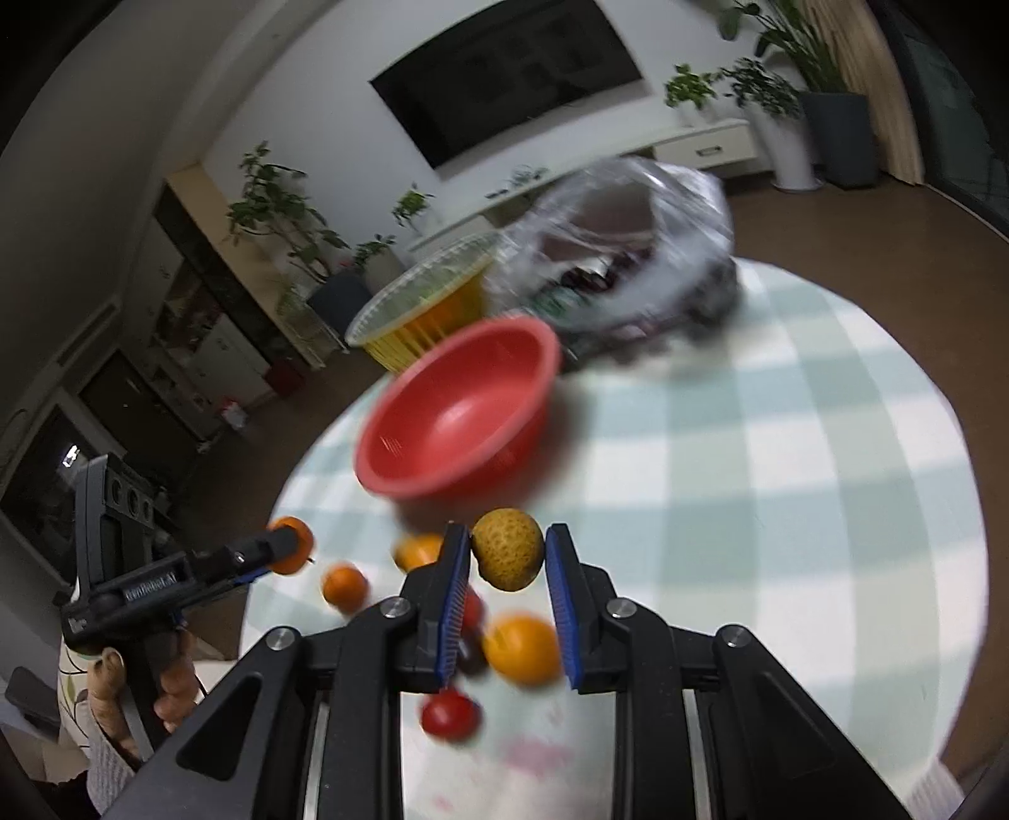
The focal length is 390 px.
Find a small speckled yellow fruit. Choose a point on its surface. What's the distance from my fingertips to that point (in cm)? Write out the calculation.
Where the fingertips would meet: at (508, 544), depth ≈ 12.9 cm
Small speckled yellow fruit: at (506, 536), depth ≈ 11.4 cm
Forward = object depth − fingertip depth = 11.4 − 12.9 = -1.5 cm
Right of the fingertips ≈ -0.1 cm
Down from the fingertips ≈ -0.7 cm
Distance = √(forward² + right² + down²) = √((-1.5)² + (-0.1)² + (-0.7)²) = 1.7 cm
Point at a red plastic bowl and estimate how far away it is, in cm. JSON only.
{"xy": [460, 419], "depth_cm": 37.8}
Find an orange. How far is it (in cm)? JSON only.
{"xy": [520, 641], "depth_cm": 16.1}
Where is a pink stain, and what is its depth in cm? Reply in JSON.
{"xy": [541, 758], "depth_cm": 14.1}
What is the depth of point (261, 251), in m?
2.452
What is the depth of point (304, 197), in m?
2.118
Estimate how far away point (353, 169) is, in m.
1.949
